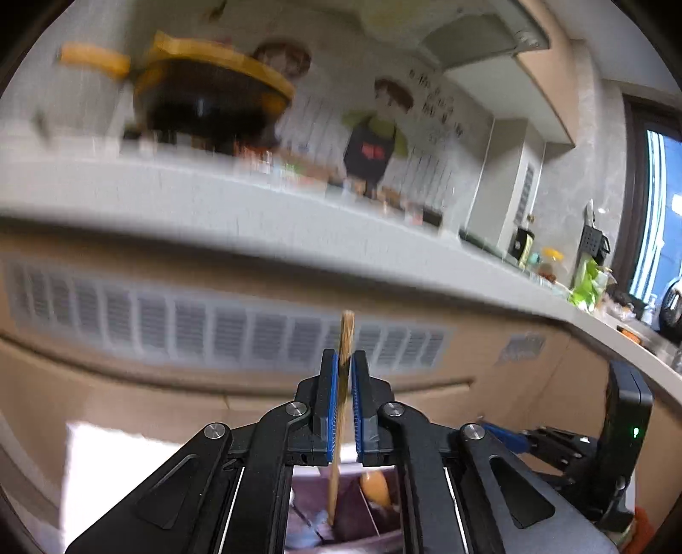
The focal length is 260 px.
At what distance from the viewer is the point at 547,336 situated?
0.554 meters

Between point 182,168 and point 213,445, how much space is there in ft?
0.498

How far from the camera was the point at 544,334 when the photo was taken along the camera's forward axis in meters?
0.534

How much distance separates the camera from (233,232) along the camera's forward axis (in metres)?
0.160

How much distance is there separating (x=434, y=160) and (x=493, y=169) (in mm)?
303

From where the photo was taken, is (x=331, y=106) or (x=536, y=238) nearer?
(x=331, y=106)

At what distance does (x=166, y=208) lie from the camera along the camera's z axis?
13.5cm

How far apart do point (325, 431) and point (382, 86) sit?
92.5cm

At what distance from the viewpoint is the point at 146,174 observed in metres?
0.120

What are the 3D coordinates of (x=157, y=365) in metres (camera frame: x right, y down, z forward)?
(-0.170, 0.072, 0.192)

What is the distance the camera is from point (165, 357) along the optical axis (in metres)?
0.192

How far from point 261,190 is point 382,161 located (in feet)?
2.405

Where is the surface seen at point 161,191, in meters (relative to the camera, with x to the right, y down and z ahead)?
(-0.114, -0.061, 0.129)

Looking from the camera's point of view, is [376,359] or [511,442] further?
[376,359]

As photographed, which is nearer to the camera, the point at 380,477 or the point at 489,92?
the point at 380,477

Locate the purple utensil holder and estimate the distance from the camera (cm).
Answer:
(353, 512), 19.1 cm

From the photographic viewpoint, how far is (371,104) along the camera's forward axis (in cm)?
68.0

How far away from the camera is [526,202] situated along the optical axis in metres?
0.855

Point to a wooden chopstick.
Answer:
(344, 341)
